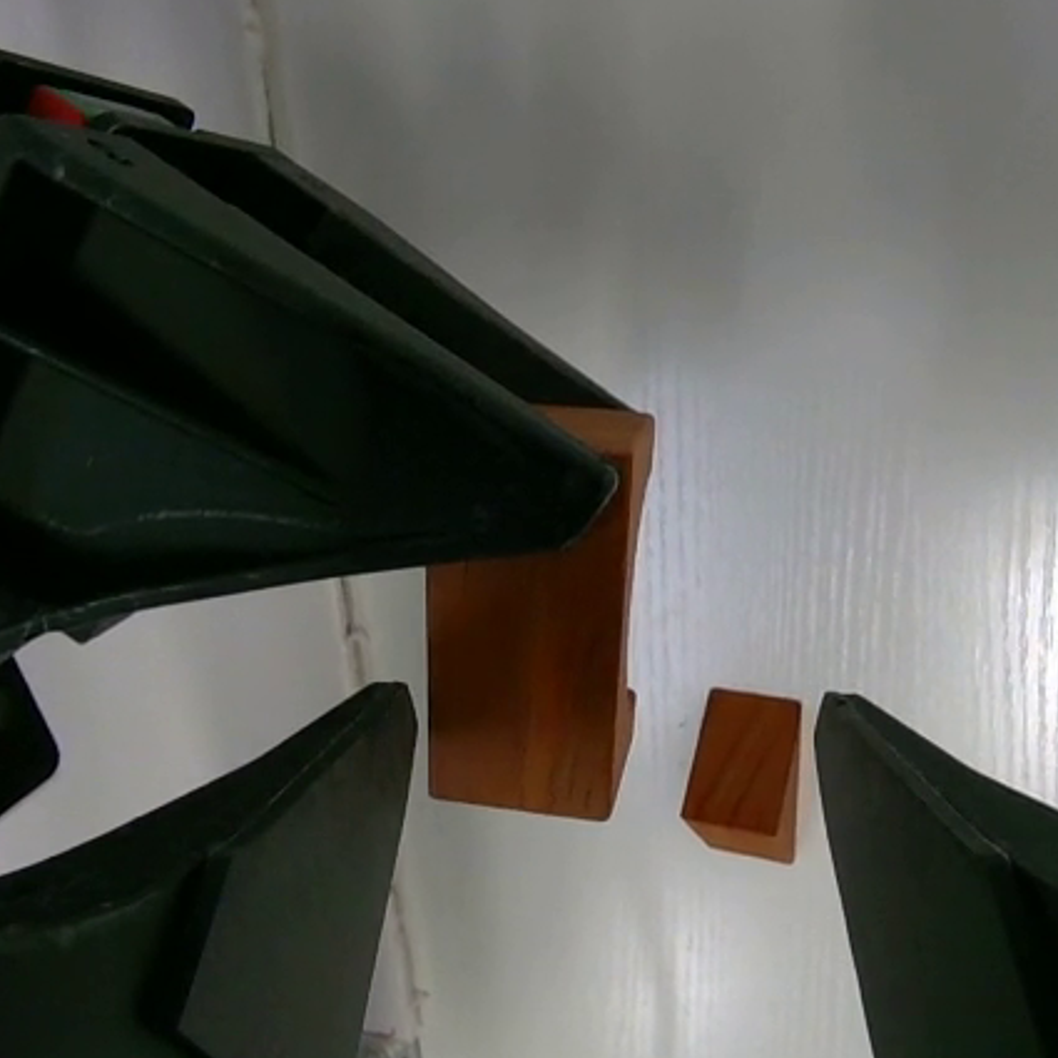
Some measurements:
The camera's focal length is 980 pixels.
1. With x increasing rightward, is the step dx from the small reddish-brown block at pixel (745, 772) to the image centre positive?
no
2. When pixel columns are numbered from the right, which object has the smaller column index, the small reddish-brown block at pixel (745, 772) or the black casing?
the small reddish-brown block
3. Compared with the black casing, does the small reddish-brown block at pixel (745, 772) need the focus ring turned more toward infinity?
yes
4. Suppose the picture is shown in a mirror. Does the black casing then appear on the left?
no
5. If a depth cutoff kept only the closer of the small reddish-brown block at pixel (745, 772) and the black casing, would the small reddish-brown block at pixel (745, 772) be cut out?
yes
